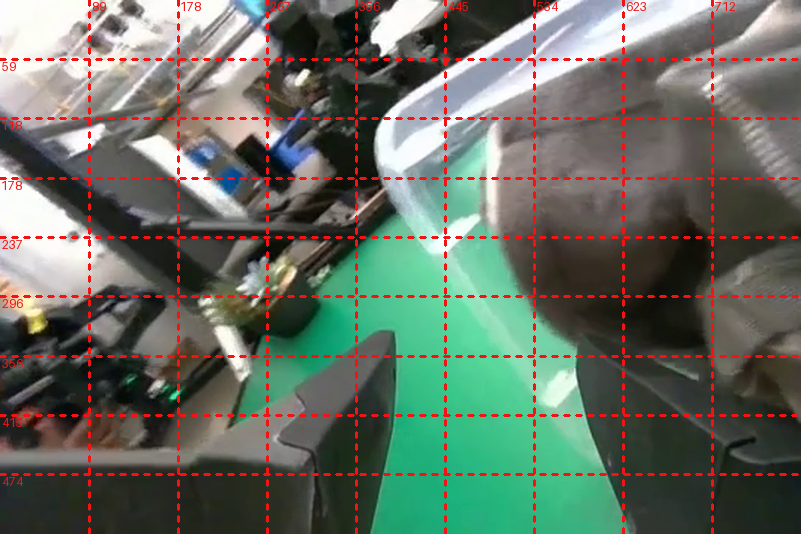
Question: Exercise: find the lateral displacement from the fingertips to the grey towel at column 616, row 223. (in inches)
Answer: right 1.2 inches

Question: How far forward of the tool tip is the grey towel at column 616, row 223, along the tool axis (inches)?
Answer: 0.7 inches

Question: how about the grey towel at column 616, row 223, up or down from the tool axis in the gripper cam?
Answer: up

